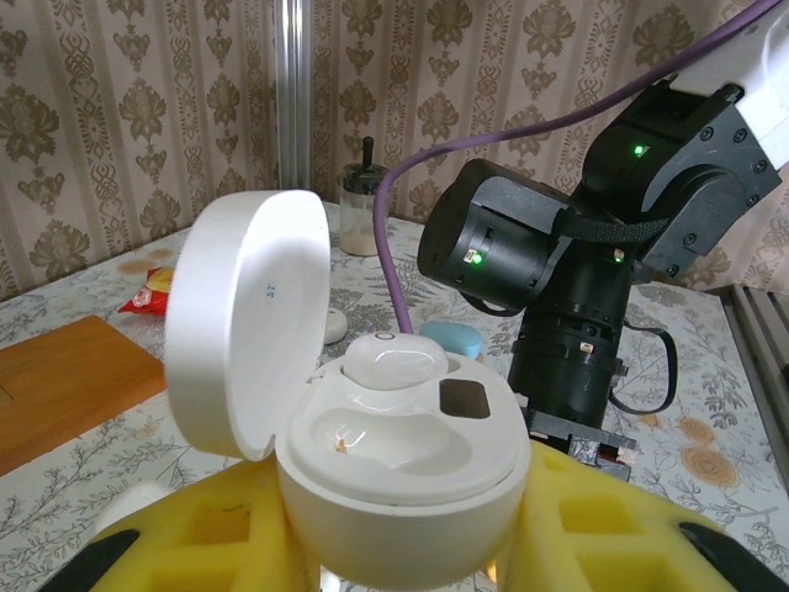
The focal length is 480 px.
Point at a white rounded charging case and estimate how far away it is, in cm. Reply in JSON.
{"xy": [401, 487], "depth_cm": 5.8}
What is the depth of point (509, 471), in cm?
6.5
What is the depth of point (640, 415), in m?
0.409
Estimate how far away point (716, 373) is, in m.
0.479
